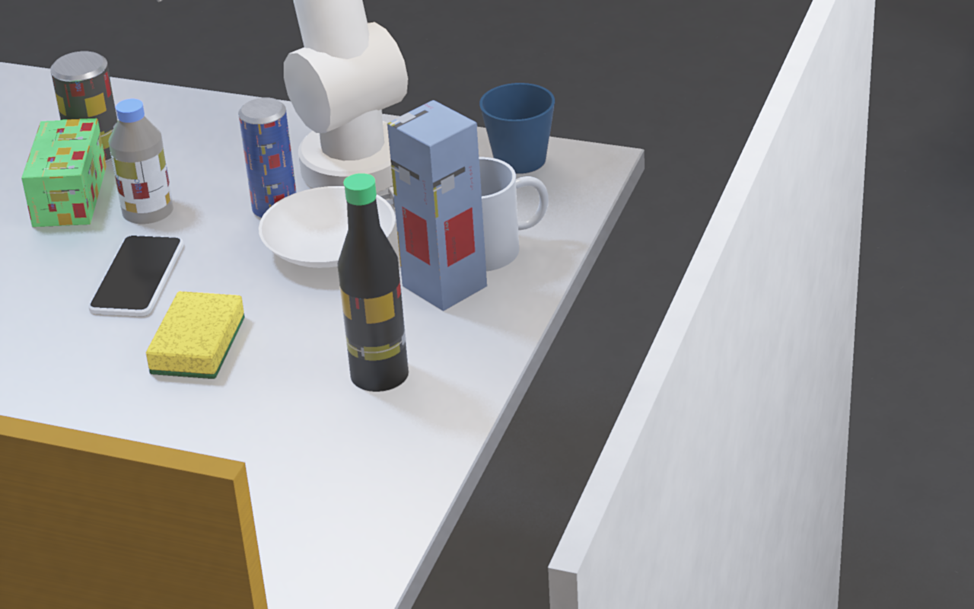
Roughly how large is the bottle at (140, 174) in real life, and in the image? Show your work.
Actual size ≈ 14.5 cm
Endpoints: (128, 99), (149, 222)
Size in pixels = sqrt((149 - 128)^2 + (222 - 99)^2) = 125 px
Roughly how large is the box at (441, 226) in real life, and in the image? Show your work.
Actual size ≈ 22.0 cm
Endpoints: (429, 102), (449, 308)
Size in pixels = sqrt((449 - 429)^2 + (308 - 102)^2) = 207 px
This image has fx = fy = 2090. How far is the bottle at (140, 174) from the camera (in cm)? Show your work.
Distance = focal length * actual size / size in pixels = 2090 * 14.5 / 125 = 242.4 cm
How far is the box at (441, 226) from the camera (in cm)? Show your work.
Distance = focal length * actual size / size in pixels = 2090 * 22.0 / 207 = 222.1 cm
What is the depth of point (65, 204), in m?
2.362
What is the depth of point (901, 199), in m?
3.589
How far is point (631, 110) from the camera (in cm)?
387.8
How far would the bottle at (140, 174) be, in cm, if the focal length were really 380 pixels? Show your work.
Distance = focal length * actual size / size in pixels = 380 * 14.5 / 125 = 44.1 cm
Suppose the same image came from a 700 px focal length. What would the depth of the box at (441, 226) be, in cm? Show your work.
Distance = focal length * actual size / size in pixels = 700 * 22.0 / 207 = 74.4 cm
